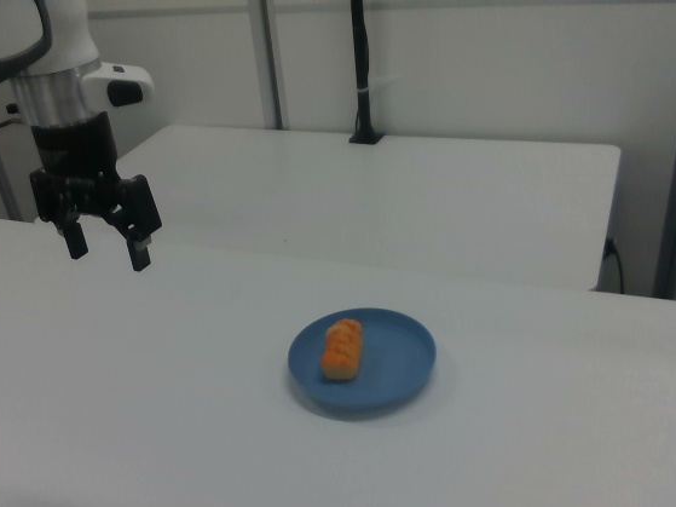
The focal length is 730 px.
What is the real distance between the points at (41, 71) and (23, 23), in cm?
6.2
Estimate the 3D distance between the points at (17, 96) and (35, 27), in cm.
8.9
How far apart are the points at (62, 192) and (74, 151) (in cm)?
8.0
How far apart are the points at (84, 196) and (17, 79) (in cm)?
13.0
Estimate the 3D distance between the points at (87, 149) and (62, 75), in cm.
7.5
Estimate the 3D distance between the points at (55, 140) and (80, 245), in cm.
15.6
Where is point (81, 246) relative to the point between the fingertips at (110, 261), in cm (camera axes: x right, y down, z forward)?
-3.7, -1.8, 1.7
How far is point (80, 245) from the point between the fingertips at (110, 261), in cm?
4.5
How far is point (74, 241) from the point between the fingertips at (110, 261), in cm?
4.9
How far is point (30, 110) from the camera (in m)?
0.686
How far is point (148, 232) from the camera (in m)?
0.747
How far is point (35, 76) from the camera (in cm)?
66.5
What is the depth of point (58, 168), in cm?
72.0
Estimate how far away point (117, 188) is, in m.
0.740
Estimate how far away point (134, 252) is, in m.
0.771
